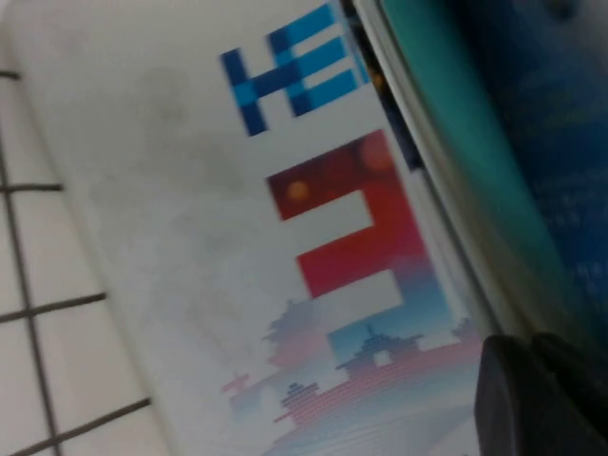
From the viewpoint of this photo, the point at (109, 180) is 200 mm away.
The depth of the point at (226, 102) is 186 mm.
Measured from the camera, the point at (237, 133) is 185 mm away.
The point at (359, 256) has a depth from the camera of 174 mm.
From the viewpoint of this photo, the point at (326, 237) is 176 mm away.
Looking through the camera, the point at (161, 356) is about 195 mm away.
